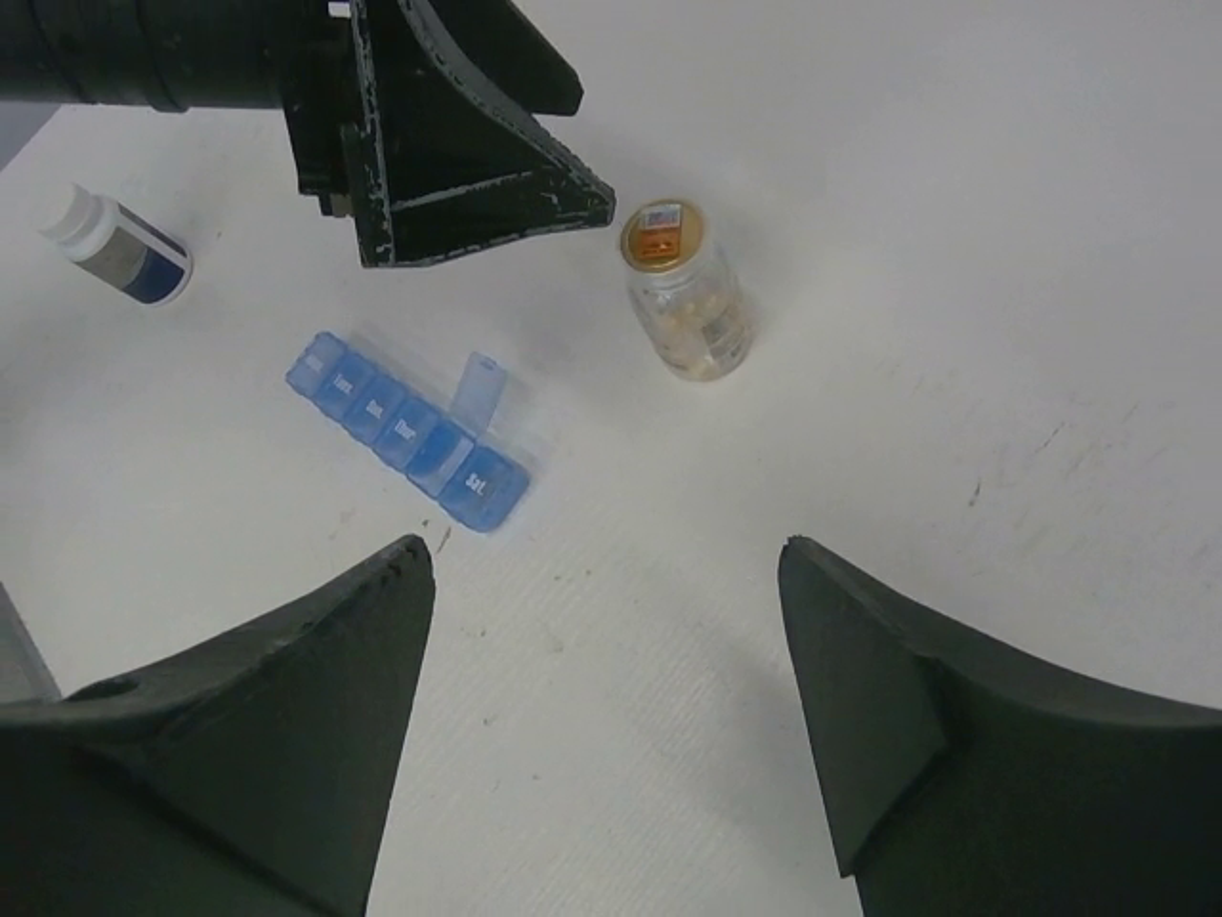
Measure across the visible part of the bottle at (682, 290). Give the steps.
Actual span: about 4.6 cm
Endpoints: (636, 313), (730, 267)
Span in pixels = sqrt((730 - 636)^2 + (313 - 267)^2) = 105 px
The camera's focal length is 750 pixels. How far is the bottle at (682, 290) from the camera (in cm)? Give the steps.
Depth = focal length * actual span / span in pixels = 750 * 4.6 / 105 = 32.9 cm
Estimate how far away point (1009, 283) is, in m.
0.353
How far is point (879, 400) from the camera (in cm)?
35.4
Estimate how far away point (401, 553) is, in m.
0.131
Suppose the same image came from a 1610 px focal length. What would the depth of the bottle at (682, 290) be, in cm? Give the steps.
Depth = focal length * actual span / span in pixels = 1610 * 4.6 / 105 = 70.5 cm
